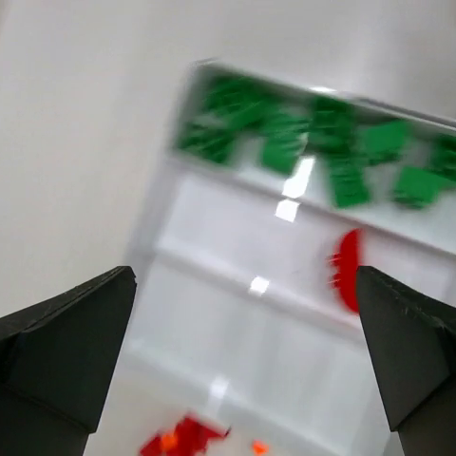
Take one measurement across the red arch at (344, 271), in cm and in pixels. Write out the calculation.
Actual span: about 5.1 cm
Opposite edges: (343, 302), (347, 233)
Span in the image = sqrt((347 - 343)^2 + (302 - 233)^2) = 69 px
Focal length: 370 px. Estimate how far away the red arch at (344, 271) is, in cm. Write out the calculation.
Distance from the camera = focal length * actual span / span in the image = 370 * 5.1 / 69 = 27.3 cm
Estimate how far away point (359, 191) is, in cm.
29.1
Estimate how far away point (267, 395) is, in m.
0.314
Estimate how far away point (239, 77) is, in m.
0.301
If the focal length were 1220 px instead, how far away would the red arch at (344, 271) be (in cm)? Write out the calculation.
Distance from the camera = focal length * actual span / span in the image = 1220 * 5.1 / 69 = 90.2 cm
